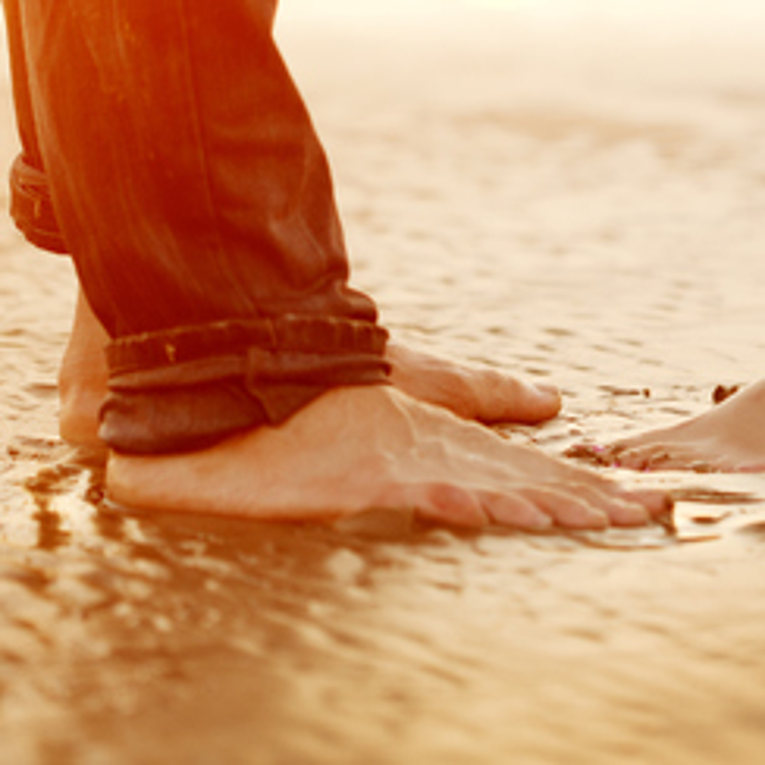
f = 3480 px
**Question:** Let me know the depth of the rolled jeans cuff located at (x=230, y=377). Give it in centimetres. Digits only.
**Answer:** 165

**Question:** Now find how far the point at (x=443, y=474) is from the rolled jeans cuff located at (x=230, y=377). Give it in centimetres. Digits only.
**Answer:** 11

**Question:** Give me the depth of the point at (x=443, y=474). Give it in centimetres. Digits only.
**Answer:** 164

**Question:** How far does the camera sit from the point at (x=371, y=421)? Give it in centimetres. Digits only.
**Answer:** 166

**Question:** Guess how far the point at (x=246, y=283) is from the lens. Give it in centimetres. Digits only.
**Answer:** 164

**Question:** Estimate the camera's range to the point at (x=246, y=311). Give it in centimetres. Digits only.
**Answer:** 165

